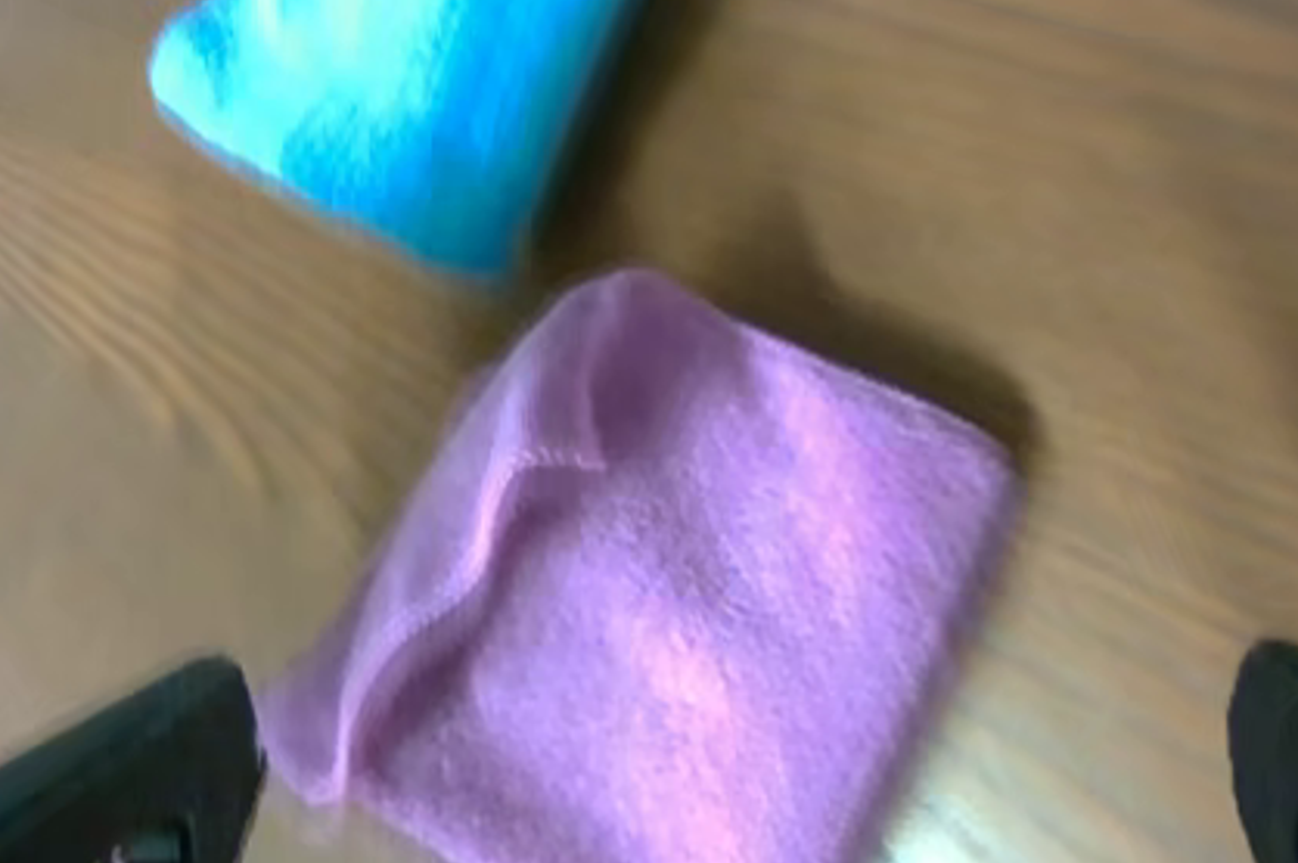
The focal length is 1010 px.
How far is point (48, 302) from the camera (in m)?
0.446
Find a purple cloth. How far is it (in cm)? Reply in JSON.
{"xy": [610, 690], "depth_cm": 22.3}
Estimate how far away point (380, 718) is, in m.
0.235
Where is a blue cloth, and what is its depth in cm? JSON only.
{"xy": [374, 69], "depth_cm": 29.1}
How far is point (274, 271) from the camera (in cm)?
37.1
